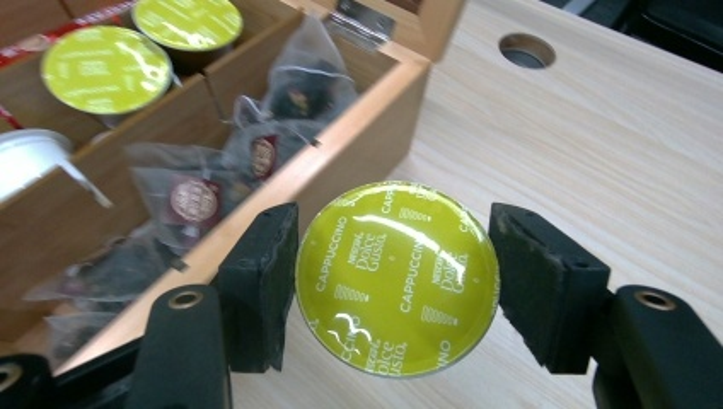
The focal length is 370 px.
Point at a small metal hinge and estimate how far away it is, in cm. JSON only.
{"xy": [357, 21], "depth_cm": 20.2}
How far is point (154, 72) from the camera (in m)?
0.185
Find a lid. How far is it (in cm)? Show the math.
Location: (398, 275)
Edge pixels: (297, 279), (498, 279)
Size in the image = 498 - 297 = 201 px
Real size ≈ 4.3 cm
Depth = focal length * real size / size in the image = 370 * 4.3 / 201 = 7.9 cm
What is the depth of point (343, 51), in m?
0.203
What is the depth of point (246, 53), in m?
0.188
